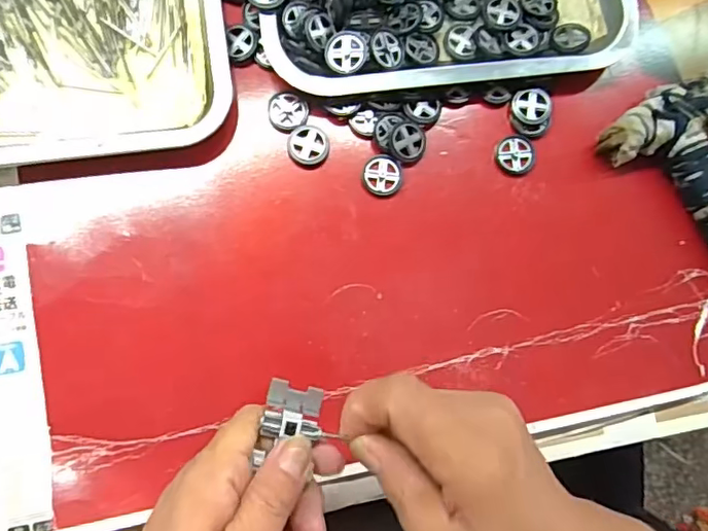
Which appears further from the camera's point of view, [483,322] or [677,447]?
[677,447]

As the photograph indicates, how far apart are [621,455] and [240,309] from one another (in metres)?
0.381

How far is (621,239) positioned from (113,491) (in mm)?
367

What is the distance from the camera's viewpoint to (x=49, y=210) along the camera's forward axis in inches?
14.64

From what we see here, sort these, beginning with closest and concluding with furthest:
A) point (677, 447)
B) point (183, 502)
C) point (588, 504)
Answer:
point (183, 502), point (588, 504), point (677, 447)

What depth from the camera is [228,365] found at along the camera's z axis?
1.206ft

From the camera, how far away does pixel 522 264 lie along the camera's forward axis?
398mm

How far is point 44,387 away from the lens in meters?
0.355

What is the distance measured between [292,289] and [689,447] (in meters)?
1.009

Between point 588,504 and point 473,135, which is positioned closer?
point 588,504

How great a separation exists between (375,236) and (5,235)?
238 mm

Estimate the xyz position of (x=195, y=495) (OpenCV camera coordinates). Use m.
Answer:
(-0.067, 0.097, 0.242)

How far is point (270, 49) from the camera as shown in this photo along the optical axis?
1.248 feet

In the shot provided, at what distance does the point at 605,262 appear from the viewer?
0.399 m

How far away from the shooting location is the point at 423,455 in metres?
0.247

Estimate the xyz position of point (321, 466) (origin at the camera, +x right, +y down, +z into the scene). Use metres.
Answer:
(-0.016, 0.098, 0.281)

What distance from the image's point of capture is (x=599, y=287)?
1.292ft

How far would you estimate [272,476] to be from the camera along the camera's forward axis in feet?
0.842

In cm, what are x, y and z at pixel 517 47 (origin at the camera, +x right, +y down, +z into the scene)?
(11.4, -15.2, 40.1)

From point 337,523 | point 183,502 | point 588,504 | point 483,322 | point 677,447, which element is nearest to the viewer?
point 183,502

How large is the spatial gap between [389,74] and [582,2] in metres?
0.159

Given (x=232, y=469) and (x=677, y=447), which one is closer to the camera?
(x=232, y=469)

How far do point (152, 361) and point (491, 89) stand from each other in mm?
291
